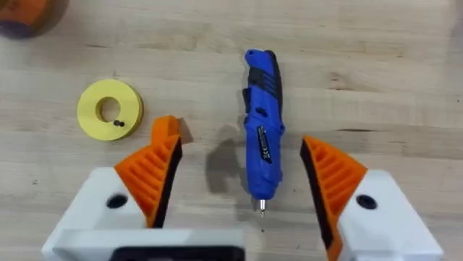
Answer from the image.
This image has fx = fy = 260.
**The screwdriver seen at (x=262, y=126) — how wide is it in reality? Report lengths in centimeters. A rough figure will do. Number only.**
5

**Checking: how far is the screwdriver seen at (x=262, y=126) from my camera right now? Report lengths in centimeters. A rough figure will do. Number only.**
35

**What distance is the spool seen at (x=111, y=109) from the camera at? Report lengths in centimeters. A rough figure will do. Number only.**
39

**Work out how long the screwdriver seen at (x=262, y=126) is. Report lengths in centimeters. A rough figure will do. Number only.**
20

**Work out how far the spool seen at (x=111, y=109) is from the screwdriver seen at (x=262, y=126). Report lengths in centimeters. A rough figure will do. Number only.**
23

